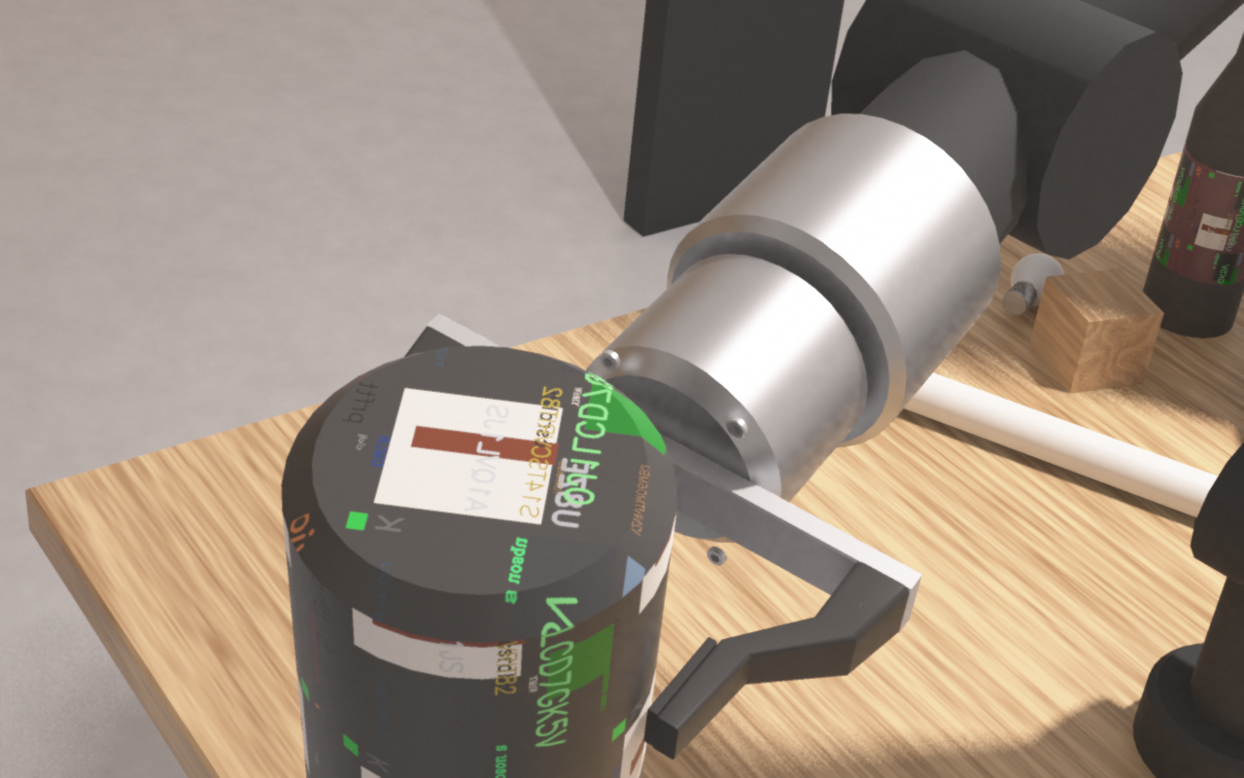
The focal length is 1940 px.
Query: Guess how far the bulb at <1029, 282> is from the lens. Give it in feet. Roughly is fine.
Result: 4
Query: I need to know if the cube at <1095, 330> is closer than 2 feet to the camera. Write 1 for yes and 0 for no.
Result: 0
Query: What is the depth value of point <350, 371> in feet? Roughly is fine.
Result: 9
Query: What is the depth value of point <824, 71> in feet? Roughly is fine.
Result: 10
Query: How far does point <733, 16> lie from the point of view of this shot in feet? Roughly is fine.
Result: 9
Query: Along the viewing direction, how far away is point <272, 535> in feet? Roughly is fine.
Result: 3
